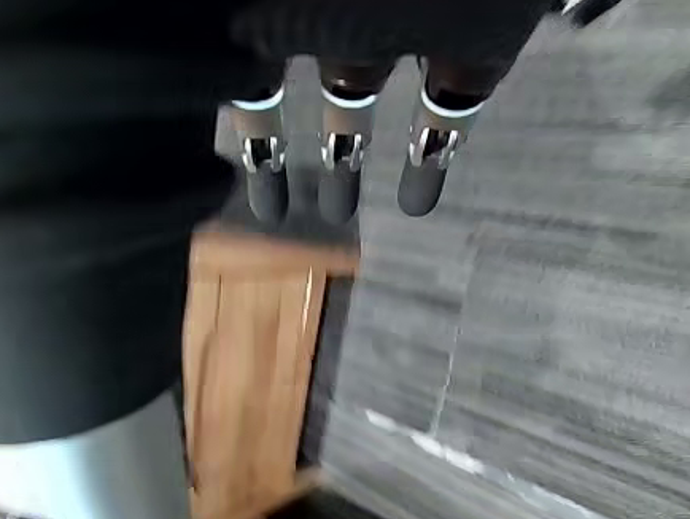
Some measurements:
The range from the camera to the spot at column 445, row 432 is 67.3 centimetres.
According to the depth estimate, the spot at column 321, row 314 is 79.2 centimetres from the camera.
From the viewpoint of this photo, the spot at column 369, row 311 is 74.5 centimetres away.
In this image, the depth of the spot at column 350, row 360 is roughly 76.2 centimetres.
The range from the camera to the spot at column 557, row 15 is 61.5 centimetres.
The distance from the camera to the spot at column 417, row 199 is 16.4 centimetres.
